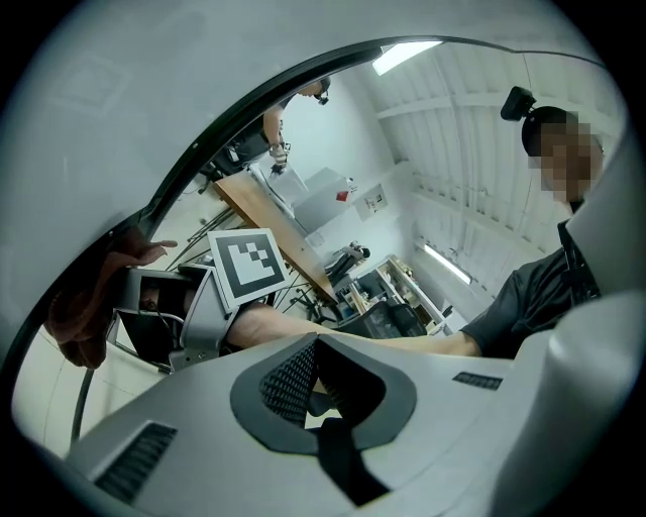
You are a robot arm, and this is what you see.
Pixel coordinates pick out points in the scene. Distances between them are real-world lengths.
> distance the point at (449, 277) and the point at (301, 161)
4.05 metres.
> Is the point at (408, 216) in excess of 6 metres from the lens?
No.
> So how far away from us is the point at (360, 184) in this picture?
2.50 metres.
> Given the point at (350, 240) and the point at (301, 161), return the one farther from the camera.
The point at (350, 240).
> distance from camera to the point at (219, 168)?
1.43 metres.
